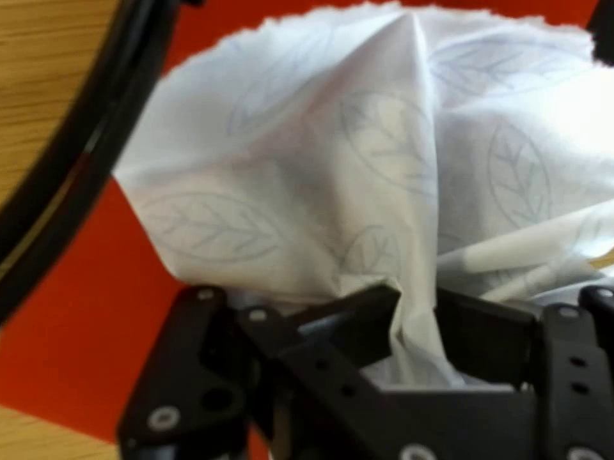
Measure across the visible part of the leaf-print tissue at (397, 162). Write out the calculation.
Real size ≈ 13.4 cm
Endpoints: (186, 62), (596, 256)
Size in the image = √((596 - 186)² + (256 - 62)²) = 454 px
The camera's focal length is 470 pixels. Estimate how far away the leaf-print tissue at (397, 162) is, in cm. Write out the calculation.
Distance from the camera = focal length · real size / size in the image = 470 · 13.4 / 454 = 13.9 cm
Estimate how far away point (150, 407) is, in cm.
8.6
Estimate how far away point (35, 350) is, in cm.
13.6
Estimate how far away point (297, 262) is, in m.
0.143
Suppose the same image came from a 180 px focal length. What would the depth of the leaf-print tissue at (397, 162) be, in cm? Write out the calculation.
Distance from the camera = focal length · real size / size in the image = 180 · 13.4 / 454 = 5.3 cm
